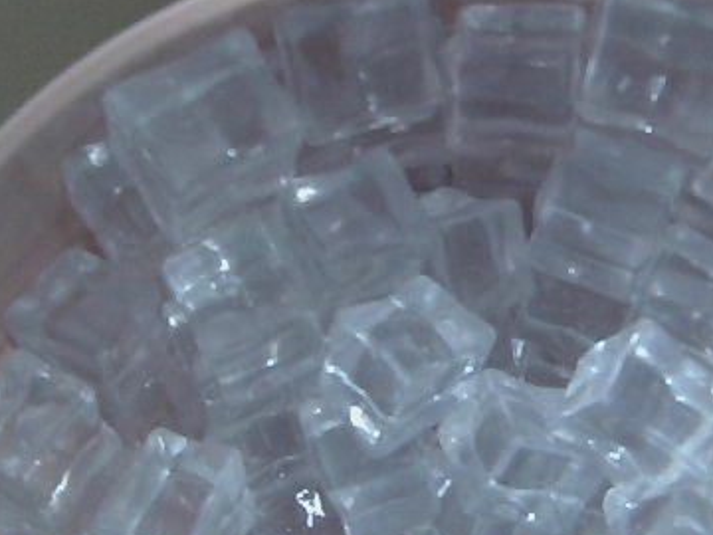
camera-nearest of the spot at (551, 68) and the spot at (92, 526) - the spot at (551, 68)
the spot at (529, 498) distance from viewpoint - 17.6 centimetres
viewer distance to the spot at (10, 454) - 16.8 centimetres
camera depth of the spot at (426, 0) - 14.4 centimetres
depth of the spot at (250, 165) - 14.4 centimetres
the spot at (92, 526) to the spot at (551, 68) straight line - 11.7 centimetres
camera-to-spot at (351, 280) distance - 16.6 centimetres
point-to-point distance the spot at (529, 498)–the spot at (250, 165) - 8.4 centimetres
